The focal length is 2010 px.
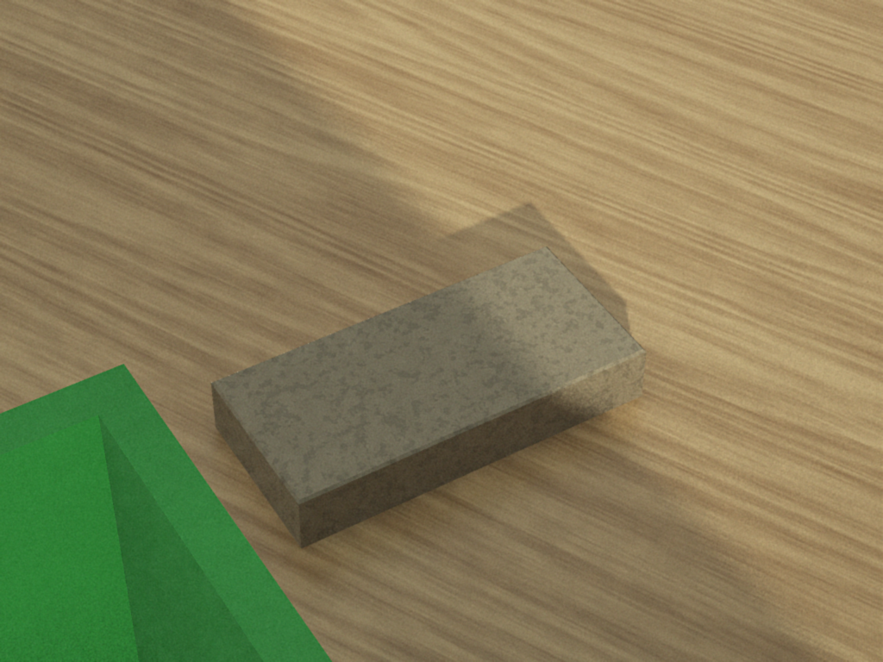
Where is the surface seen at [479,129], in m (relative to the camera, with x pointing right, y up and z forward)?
(0.013, 0.068, 0.683)

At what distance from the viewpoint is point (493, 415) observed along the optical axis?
0.561 metres

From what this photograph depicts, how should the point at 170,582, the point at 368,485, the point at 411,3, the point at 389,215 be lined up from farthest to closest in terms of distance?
the point at 411,3 → the point at 389,215 → the point at 368,485 → the point at 170,582

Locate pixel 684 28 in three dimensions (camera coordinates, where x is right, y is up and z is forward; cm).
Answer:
(8.8, 10.9, 72.6)

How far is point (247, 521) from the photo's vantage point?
0.559m

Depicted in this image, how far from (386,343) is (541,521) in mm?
69

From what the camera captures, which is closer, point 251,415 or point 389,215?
point 251,415

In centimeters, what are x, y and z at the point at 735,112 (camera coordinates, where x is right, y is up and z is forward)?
(10.1, 7.5, 69.1)

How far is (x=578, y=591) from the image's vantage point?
21.34 inches

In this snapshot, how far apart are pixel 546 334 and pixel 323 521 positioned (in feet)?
0.289

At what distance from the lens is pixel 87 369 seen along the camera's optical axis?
1.970ft

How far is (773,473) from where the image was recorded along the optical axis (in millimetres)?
573

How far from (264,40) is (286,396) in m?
0.196

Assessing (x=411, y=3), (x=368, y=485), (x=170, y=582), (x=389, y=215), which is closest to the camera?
(x=170, y=582)

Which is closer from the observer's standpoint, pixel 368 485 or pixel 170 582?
pixel 170 582

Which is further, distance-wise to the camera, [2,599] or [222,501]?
[222,501]

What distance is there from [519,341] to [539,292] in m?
0.022

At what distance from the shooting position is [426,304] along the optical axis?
1.943ft

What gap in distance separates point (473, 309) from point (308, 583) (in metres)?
0.100

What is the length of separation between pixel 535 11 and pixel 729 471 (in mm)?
228

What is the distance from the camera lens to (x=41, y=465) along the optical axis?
0.355 metres

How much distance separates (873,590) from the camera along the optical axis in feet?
1.781

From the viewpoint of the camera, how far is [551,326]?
58.6cm
